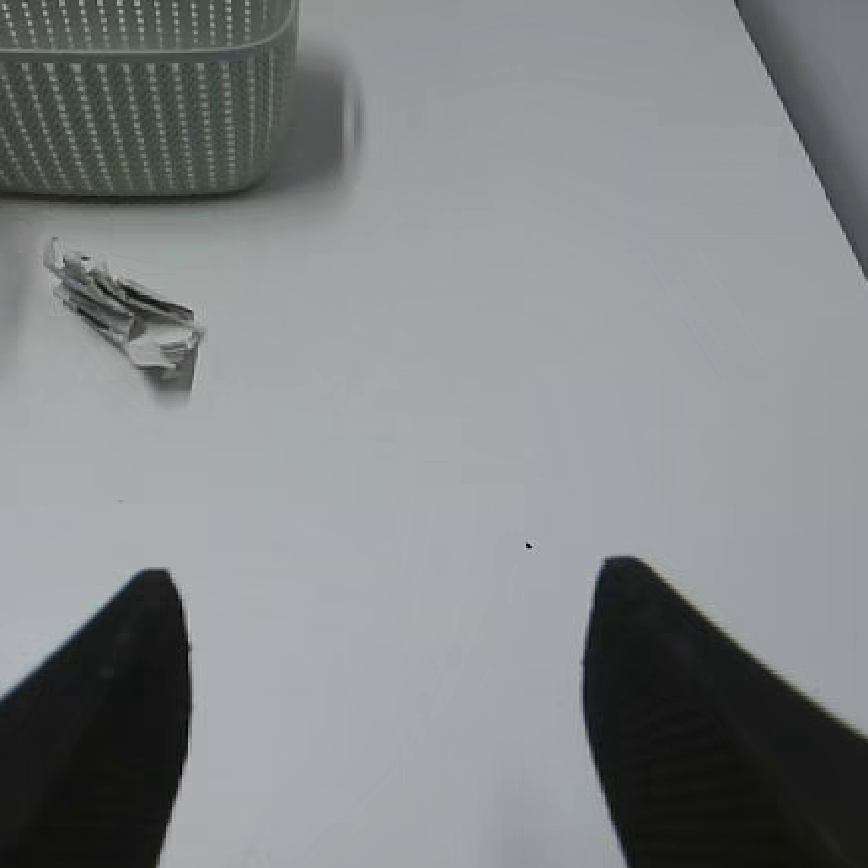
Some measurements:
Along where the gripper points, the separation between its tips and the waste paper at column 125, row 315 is 32 cm.
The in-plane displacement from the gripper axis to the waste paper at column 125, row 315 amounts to 11 cm left and 6 cm down.
